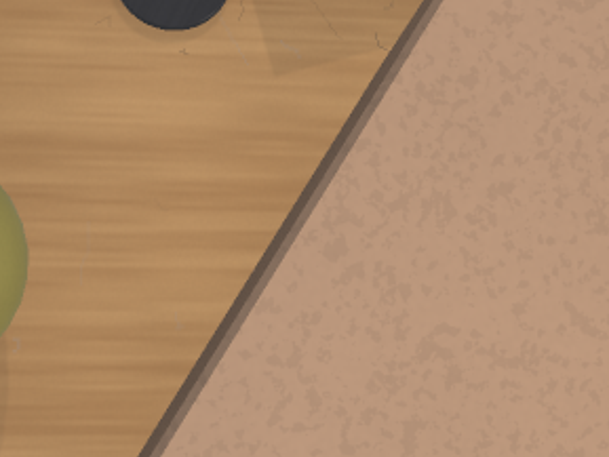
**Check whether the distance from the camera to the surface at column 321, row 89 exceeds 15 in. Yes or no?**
no

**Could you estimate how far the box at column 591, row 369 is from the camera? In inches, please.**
roughly 3.0 in

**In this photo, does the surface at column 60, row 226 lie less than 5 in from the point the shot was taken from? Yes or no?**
no

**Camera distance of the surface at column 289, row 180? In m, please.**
roughly 0.172 m

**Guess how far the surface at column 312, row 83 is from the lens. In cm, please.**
roughly 17.6 cm

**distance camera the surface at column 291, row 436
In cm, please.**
roughly 7.1 cm

